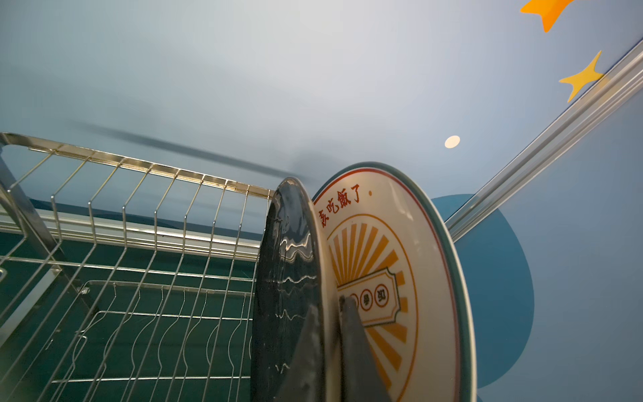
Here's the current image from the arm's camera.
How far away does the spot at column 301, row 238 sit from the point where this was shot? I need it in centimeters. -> 12.5 centimeters.
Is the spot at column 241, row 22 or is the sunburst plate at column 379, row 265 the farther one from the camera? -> The spot at column 241, row 22.
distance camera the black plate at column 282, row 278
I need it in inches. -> 5.9 inches.
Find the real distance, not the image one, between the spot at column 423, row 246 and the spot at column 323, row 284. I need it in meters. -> 0.060 meters.
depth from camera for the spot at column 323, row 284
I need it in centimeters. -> 8.7 centimeters.
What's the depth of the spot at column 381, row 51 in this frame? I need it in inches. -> 11.6 inches.
